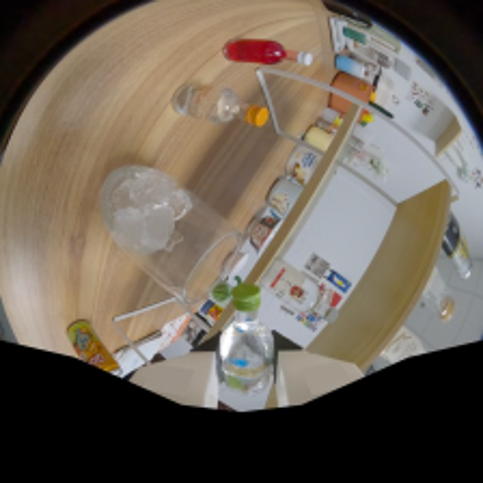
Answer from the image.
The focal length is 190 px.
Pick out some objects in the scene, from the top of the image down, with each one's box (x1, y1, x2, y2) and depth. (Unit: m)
- clear bottle with orange cap: [172, 84, 270, 127]; 0.122 m
- pale yellow container: [304, 125, 334, 153]; 0.519 m
- white labeled can: [287, 144, 321, 185]; 0.522 m
- white labeled can: [267, 175, 302, 218]; 0.558 m

